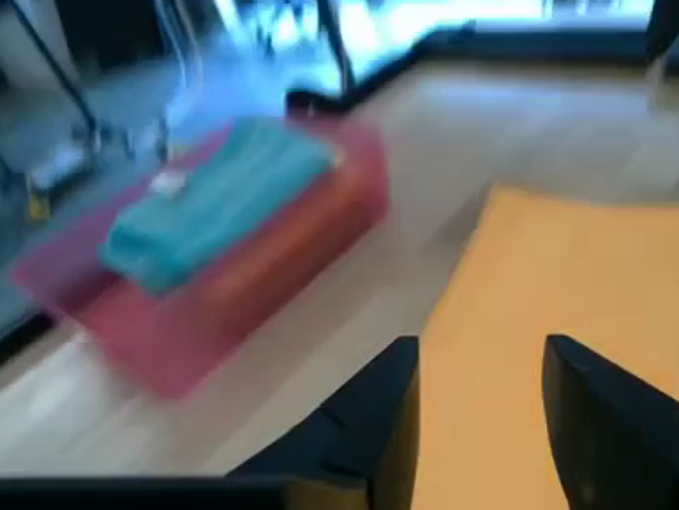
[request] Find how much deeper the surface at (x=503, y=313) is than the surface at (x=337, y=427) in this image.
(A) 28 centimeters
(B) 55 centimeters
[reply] A
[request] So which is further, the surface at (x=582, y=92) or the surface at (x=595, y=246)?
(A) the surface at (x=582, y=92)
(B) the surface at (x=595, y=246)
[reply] A
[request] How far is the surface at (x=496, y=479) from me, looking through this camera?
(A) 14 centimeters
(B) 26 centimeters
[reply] B
